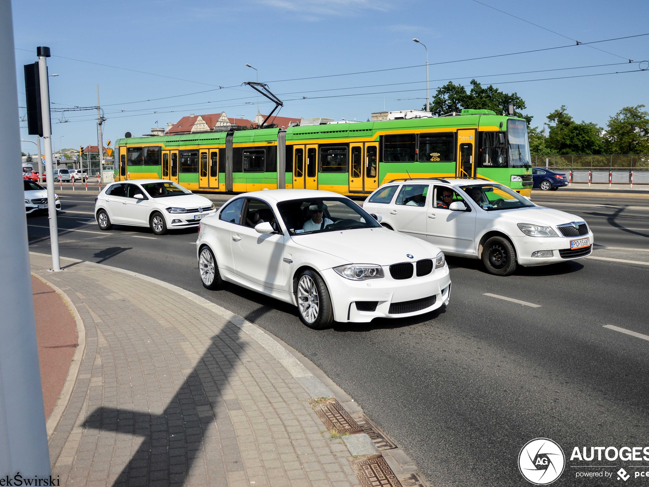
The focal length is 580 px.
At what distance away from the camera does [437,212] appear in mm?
10770

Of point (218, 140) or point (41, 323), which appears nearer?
point (41, 323)

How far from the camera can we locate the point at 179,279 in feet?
33.1

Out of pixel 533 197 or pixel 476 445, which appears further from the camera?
pixel 533 197

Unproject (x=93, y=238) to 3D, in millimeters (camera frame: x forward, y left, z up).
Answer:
(16213, 6490, 131)

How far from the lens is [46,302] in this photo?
7838 millimetres

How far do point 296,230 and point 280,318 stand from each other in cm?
114

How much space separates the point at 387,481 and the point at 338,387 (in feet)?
5.17

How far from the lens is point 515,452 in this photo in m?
3.79

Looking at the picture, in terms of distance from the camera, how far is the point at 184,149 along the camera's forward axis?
3068 centimetres

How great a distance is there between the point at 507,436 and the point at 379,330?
112 inches

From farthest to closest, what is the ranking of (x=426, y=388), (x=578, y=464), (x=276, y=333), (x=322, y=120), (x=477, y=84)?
(x=477, y=84)
(x=322, y=120)
(x=276, y=333)
(x=426, y=388)
(x=578, y=464)

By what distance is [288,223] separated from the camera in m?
7.42

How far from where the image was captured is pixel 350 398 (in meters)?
4.71

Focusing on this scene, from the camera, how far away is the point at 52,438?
3.79 metres

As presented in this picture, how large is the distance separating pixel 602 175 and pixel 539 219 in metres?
41.2

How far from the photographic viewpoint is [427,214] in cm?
1090

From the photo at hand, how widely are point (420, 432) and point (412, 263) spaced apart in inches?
106

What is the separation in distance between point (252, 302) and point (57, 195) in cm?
3566

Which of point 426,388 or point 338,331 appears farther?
point 338,331

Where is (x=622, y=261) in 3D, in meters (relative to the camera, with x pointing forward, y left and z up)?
(10.81, -5.59, -0.33)

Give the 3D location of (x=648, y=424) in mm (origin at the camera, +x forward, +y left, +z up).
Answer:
(4122, -2319, -1296)

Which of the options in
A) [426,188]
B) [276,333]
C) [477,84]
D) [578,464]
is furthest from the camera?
[477,84]
